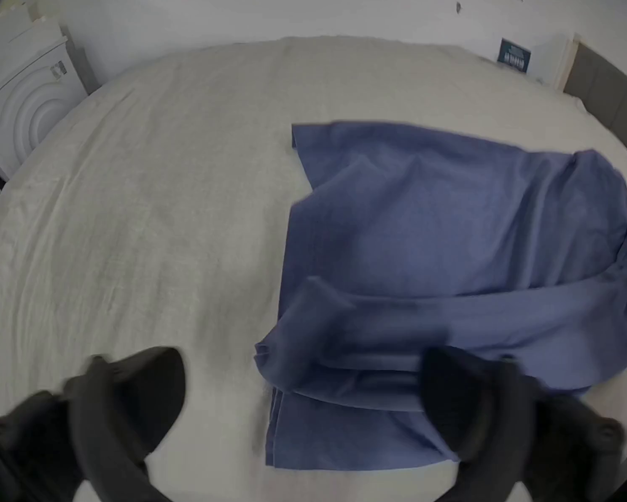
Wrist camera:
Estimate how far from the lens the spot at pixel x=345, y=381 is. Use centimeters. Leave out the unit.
12.3
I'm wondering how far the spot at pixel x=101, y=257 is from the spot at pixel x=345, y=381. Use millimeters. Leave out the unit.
235
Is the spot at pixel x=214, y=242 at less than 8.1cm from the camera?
no
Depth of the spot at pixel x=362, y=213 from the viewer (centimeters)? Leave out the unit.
17.6
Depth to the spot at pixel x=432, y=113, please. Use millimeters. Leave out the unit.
265
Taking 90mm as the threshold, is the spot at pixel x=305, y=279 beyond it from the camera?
yes
